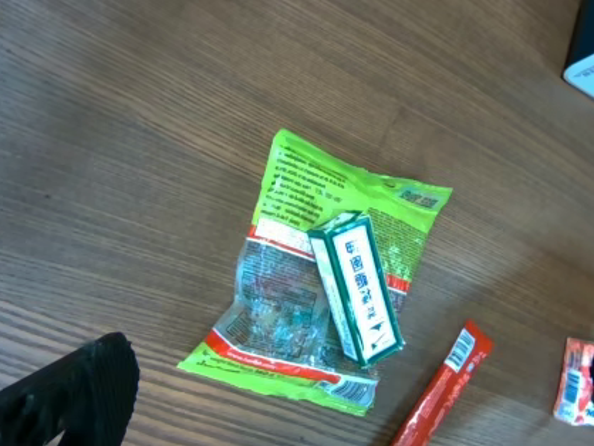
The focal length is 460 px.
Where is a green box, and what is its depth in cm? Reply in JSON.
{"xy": [343, 240], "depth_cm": 28.4}
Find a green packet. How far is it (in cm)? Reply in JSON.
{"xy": [270, 350], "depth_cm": 28.2}
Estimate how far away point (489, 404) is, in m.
0.394
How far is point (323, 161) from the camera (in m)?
0.303
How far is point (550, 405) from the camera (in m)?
0.424
